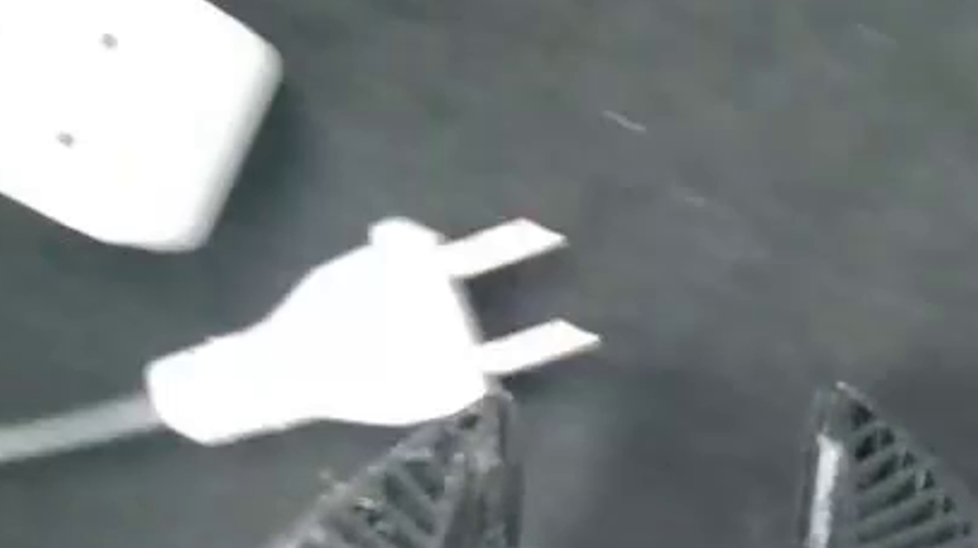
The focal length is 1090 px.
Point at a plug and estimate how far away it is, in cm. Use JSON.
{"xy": [366, 347], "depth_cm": 13.7}
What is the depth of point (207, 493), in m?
0.14
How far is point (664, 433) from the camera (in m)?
0.14
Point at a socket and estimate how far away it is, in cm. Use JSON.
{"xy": [54, 87], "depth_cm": 12.7}
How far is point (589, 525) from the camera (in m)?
0.14
